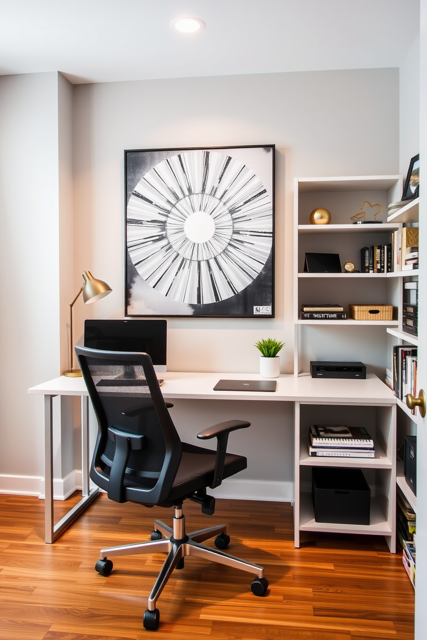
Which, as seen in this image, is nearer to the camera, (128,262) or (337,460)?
(337,460)

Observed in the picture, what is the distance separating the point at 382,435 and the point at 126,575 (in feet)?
4.83

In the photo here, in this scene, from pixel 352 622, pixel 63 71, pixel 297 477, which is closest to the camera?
pixel 352 622

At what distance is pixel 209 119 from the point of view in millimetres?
2973

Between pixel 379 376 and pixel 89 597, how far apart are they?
190 cm

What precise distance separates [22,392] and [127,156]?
1.58 metres

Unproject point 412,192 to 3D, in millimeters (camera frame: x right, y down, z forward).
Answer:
(964, -617, 2421)

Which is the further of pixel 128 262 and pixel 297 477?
pixel 128 262

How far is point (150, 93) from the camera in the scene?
9.87ft

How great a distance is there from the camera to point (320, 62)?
2.77 m

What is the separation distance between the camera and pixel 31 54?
2.67 m

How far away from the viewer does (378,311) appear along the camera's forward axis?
8.84 ft

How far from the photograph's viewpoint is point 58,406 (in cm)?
303

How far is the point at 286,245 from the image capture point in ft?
9.69

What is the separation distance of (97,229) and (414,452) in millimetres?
2176

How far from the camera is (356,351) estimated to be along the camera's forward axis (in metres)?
2.94

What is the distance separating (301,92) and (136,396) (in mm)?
2069

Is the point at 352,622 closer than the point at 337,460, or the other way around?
the point at 352,622

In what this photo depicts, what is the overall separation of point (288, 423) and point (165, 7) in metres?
2.26

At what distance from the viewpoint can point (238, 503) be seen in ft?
9.70

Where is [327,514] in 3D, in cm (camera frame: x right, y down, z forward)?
(56, 96, 249)

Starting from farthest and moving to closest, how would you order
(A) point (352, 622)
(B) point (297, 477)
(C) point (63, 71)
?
(C) point (63, 71) → (B) point (297, 477) → (A) point (352, 622)

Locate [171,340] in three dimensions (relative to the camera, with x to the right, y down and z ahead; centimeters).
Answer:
(-26, 13, 307)
